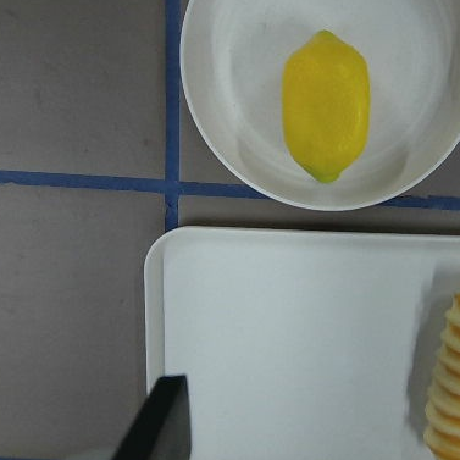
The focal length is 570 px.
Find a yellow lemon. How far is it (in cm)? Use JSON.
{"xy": [326, 88], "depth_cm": 33.4}
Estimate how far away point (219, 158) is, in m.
0.376
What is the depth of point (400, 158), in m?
0.397
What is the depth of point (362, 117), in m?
0.340
